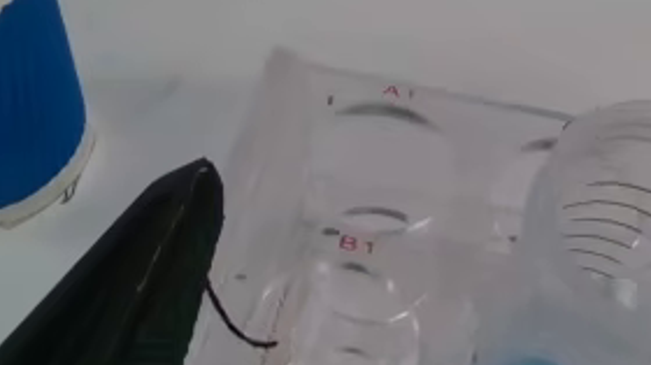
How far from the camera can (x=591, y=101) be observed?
9.38 inches

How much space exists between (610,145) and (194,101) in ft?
0.547

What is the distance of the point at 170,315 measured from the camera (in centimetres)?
10.0

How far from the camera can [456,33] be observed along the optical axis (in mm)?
257

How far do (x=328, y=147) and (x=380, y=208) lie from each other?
0.016m

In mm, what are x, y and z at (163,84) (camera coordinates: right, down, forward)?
(-49, -30, 245)

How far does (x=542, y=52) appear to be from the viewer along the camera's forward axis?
0.822 ft

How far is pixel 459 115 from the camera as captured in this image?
151 millimetres

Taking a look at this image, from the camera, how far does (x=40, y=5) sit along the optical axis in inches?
7.24

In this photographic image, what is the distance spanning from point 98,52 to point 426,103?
5.52 inches

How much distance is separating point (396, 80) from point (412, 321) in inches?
4.42

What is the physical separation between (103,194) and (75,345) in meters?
0.142

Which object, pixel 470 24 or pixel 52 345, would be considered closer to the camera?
pixel 52 345

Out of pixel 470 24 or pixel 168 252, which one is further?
pixel 470 24

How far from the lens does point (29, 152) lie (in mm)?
203

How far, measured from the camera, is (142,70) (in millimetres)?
249

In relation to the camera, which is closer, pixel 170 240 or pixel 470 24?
pixel 170 240

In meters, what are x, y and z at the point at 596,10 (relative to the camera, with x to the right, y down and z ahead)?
(0.097, -0.062, 0.261)

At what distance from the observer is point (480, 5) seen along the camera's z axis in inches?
10.38

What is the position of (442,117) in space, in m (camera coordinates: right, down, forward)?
(0.024, -0.013, 0.151)

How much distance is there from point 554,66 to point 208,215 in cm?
16.8
